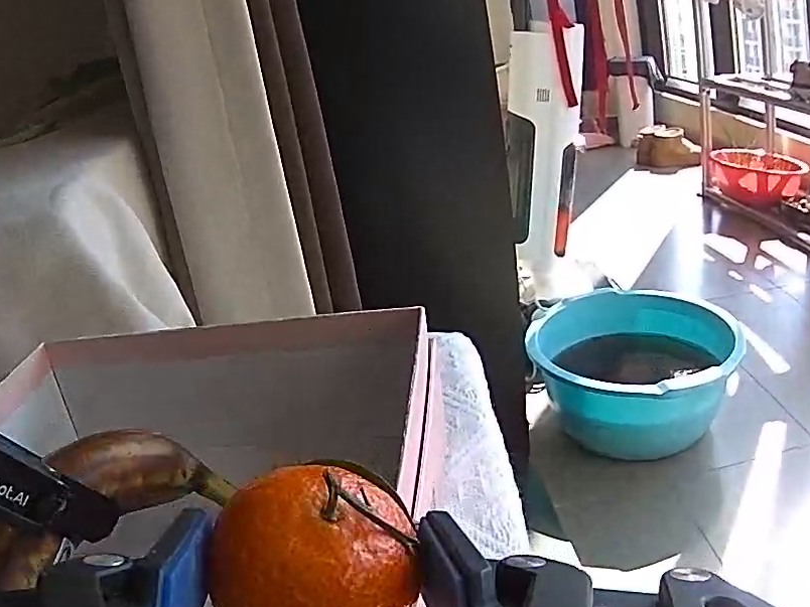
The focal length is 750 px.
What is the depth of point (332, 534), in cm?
12.3
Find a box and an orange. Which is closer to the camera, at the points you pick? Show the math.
Box: pixel (255, 399), depth ≈ 35.0 cm
Orange: pixel (311, 585), depth ≈ 11.9 cm
Compare the depths: 11.9 < 35.0
Closer: orange
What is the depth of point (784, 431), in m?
1.107
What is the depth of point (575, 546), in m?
0.996
